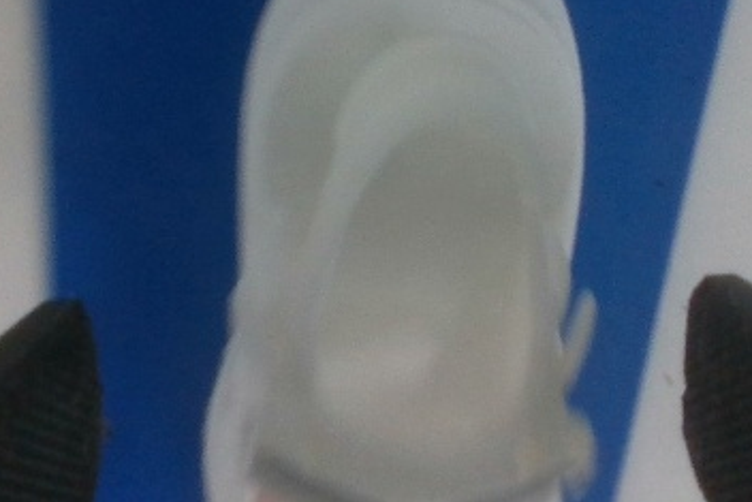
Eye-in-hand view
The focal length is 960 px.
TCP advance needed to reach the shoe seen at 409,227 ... 1.2 inches.
